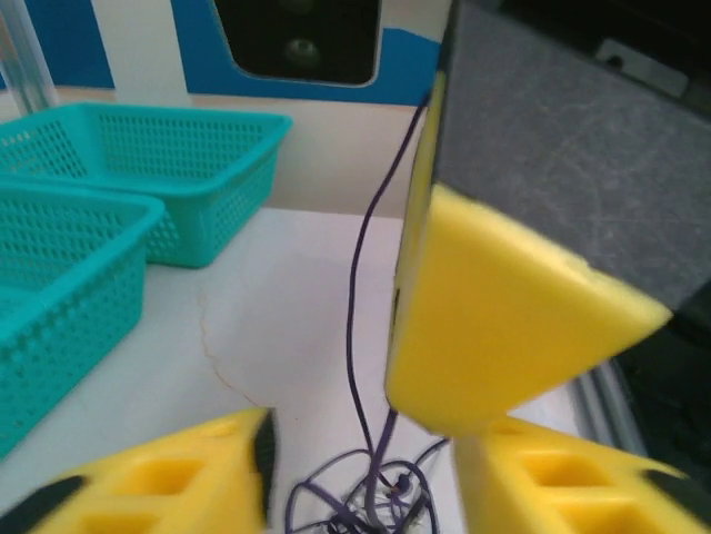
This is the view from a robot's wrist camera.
pixel (111, 357) depth (from camera)	353 mm
pixel (53, 68) depth estimate	618 mm
camera range to pixel (199, 70)	581 mm
spatial distance pixel (53, 68) to pixel (284, 274)	488 mm
